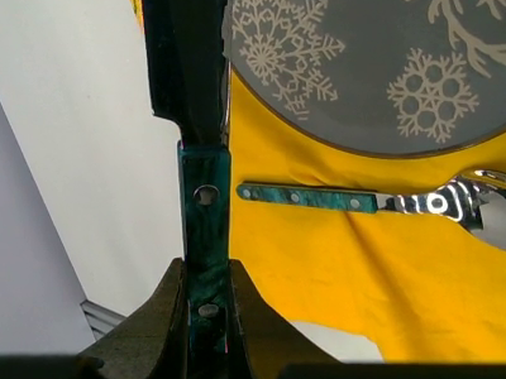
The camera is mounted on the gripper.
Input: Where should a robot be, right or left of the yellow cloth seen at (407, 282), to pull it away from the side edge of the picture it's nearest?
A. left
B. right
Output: A.
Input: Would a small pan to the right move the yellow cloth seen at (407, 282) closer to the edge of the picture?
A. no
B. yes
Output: A.
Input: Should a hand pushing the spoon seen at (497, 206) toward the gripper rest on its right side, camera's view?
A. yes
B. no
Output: A.
